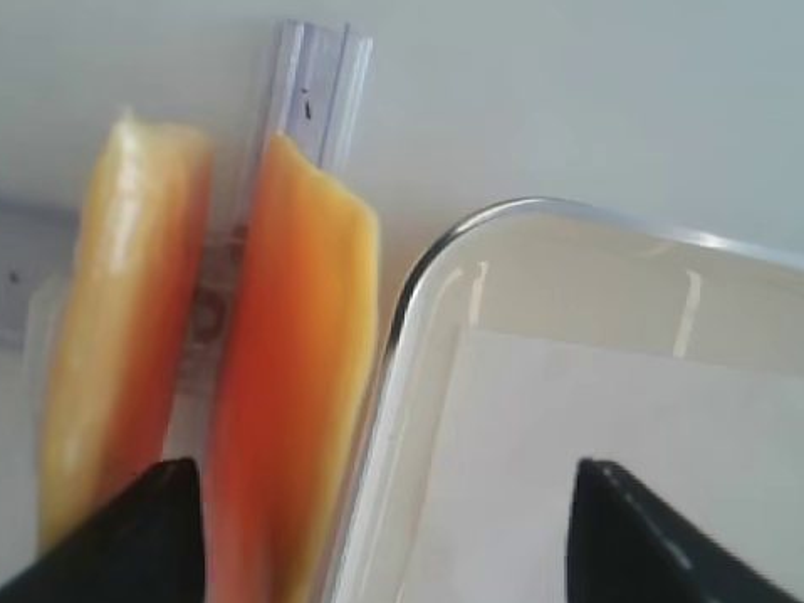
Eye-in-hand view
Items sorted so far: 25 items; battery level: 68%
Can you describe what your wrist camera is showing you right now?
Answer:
I'm looking down at a pale surface with a rounded, metal-rimmed container on the right. To its left are two long orange and yellow objects, with some clear plastic pieces behind them. The dark tips of my gripper show at the bottom of the view.
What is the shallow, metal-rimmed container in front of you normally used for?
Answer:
Holding or carrying things
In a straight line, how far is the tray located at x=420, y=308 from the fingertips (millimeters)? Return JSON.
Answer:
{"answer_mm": 79}
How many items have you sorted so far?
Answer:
I have sorted 25 items so far.
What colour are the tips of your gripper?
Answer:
The tips of my gripper are black.
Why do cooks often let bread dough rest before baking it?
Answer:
Resting gives the yeast time to make gas, so the dough rises and the bread turns out lighter.
